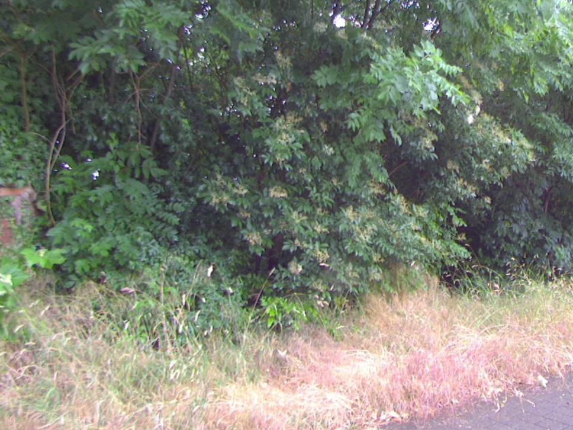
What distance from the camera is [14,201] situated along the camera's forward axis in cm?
428

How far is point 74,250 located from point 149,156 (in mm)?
960

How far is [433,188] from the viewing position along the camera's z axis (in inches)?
239

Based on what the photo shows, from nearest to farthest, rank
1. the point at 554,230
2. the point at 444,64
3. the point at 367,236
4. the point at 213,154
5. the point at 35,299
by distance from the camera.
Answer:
the point at 444,64, the point at 35,299, the point at 213,154, the point at 367,236, the point at 554,230

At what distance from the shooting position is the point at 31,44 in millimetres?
4293

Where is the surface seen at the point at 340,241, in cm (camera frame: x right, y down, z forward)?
(45, 21, 478)

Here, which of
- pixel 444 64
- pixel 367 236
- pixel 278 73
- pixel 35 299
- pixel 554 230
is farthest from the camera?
pixel 554 230

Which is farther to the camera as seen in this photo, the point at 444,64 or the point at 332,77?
the point at 332,77

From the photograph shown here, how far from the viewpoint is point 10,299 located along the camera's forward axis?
3818 mm

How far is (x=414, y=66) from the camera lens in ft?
11.9

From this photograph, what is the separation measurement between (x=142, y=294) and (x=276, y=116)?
1894mm

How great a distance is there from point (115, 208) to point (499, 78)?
355 cm

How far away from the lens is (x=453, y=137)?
20.8 feet

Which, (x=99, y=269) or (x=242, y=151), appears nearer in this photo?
(x=99, y=269)

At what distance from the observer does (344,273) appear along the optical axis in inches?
204

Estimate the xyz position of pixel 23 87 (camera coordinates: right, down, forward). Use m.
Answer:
(-1.77, -0.83, 4.22)

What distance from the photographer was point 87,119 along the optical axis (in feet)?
14.4

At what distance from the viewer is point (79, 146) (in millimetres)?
4991

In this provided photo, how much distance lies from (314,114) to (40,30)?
206 cm

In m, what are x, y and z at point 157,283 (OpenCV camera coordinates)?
(-0.94, 0.49, 4.51)

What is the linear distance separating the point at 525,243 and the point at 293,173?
4.63 meters

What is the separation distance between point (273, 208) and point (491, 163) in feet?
10.3

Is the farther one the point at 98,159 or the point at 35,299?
the point at 98,159
